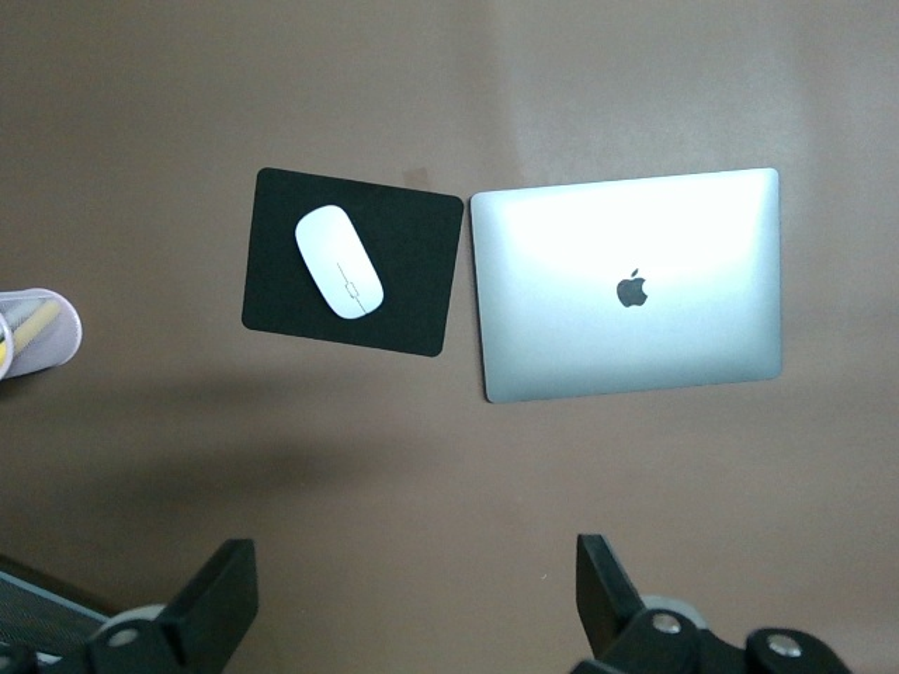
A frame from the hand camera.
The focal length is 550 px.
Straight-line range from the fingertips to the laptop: 0.434 m.
